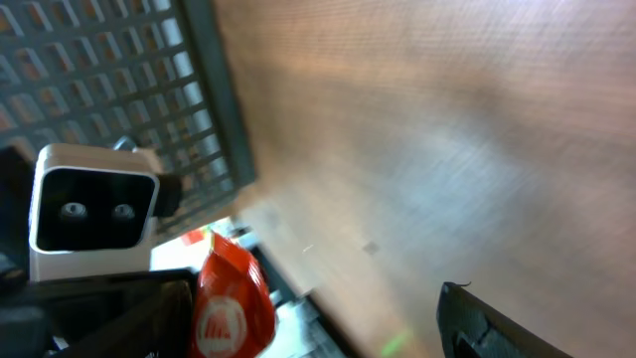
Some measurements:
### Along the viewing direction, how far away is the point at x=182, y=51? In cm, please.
Roughly 37.3 centimetres

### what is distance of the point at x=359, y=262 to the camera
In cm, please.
Roughly 30.4 centimetres

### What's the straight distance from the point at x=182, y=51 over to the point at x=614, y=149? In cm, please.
Roughly 39.4 centimetres

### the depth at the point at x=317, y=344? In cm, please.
Roughly 47.3 centimetres

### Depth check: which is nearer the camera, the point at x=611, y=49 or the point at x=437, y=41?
The point at x=611, y=49

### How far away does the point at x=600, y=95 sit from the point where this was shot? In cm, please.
Roughly 9.9 centimetres

